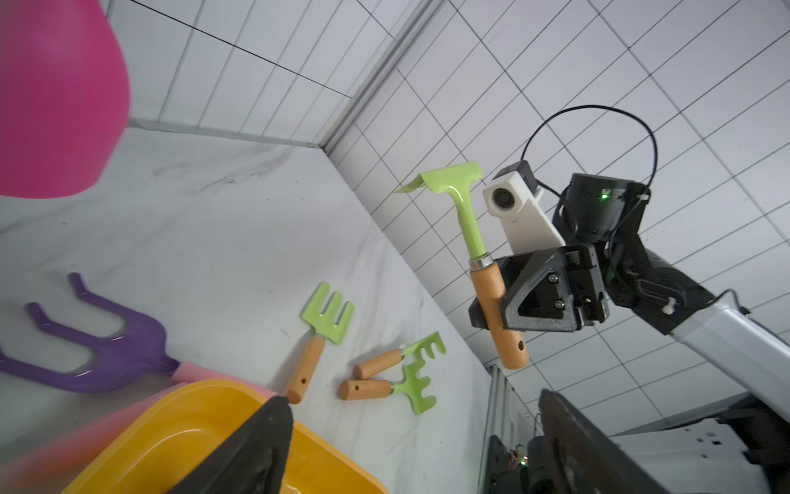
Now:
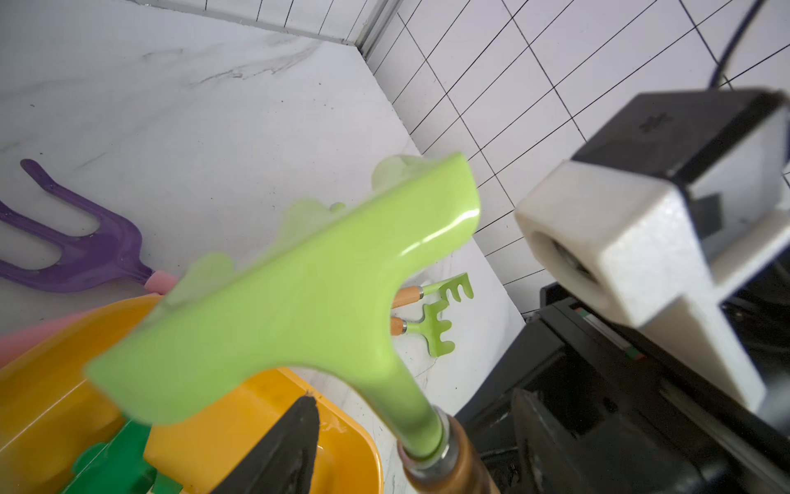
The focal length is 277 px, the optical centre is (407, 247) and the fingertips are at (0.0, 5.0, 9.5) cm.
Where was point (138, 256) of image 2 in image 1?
[164, 350]
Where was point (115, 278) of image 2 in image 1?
[143, 373]
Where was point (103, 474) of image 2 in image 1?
out of view
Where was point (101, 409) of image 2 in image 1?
out of view
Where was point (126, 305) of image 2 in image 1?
[182, 393]
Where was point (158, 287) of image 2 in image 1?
[184, 376]
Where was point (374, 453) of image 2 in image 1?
[382, 490]
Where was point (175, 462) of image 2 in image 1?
out of view
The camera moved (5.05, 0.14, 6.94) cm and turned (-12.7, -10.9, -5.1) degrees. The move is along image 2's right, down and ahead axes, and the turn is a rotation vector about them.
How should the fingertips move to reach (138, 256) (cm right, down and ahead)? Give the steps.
Same point in image 1: (164, 350)
Lens distortion: small
With the camera's turn undone = (164, 350) rotated by (12.7, 10.9, 5.1) degrees = (248, 260)
Parallax in x = 248 - 138 = 110 px
Pixels from centre = 248 - 407 = -159 px
Depth = (focal length · move right - pixels from centre · move ahead) / parallax = (277 · 5.05 - (-159) · 6.94) / 110 = (1398.85 - (-1103.46)) / 110 = 2502.31 / 110 = 22.7 cm
Right of the camera = (x - centre x) · depth / focal length = (138 - 407) · 22.7 / 277 = -22.0 cm
Down from the camera = (y - centre y) · depth / focal length = (256 - 247) · 22.7 / 277 = 0.7 cm
From the fingertips = (right, down, depth) - fingertips = (-22.0, 0.7, 22.7) - (0.0, 5.0, 9.5) = (-22.0, -4.3, 13.2) cm
Between the fingers? no
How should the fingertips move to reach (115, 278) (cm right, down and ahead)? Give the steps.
Same point in image 1: (143, 373)
Lens distortion: small
With the camera's turn undone = (143, 373) rotated by (12.7, 10.9, 5.1) degrees = (235, 276)
Parallax in x = 235 - 115 = 120 px
Pixels from centre = 235 - 407 = -172 px
Depth = (focal length · move right - pixels from centre · move ahead) / parallax = (277 · 5.05 - (-172) · 6.94) / 120 = (1398.85 - (-1193.68)) / 120 = 2592.53 / 120 = 21.6 cm
Right of the camera ≈ -22.9 cm
Down from the camera ≈ 2.2 cm
From the fingertips = (right, down, depth) - fingertips = (-22.9, 2.2, 21.6) - (0.0, 5.0, 9.5) = (-22.9, -2.8, 12.1) cm
Between the fingers? no
